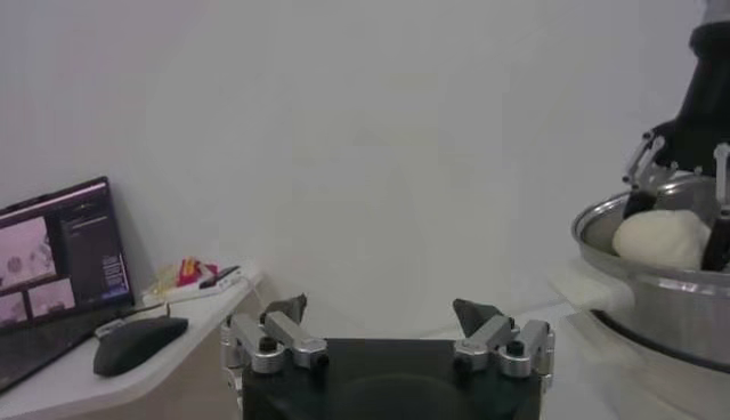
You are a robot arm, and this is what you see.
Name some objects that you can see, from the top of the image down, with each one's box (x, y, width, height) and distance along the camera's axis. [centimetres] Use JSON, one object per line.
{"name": "metal steamer pot", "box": [573, 176, 157, 196], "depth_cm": 26.1}
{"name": "black laptop", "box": [0, 178, 133, 215], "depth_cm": 71.5}
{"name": "black computer mouse", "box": [94, 317, 94, 60], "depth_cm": 42.4}

